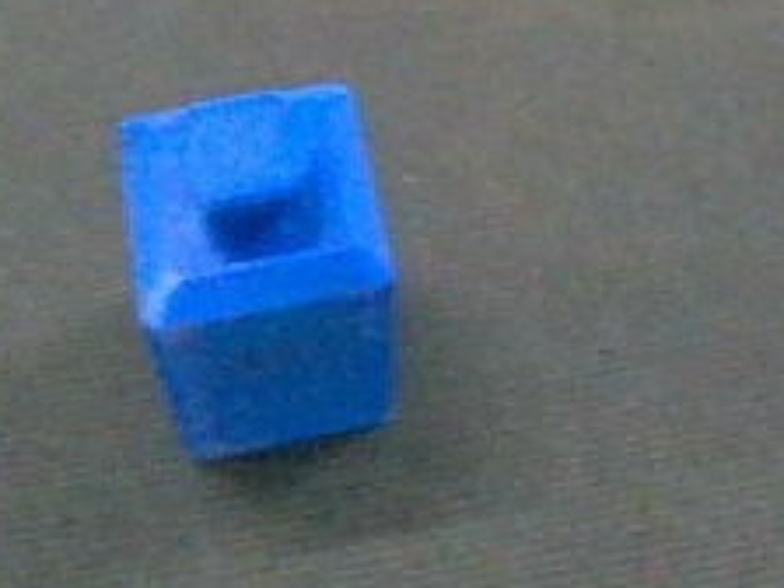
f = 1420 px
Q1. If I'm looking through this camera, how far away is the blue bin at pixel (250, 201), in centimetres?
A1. about 24.0 cm

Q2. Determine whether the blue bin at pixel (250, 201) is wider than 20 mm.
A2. yep

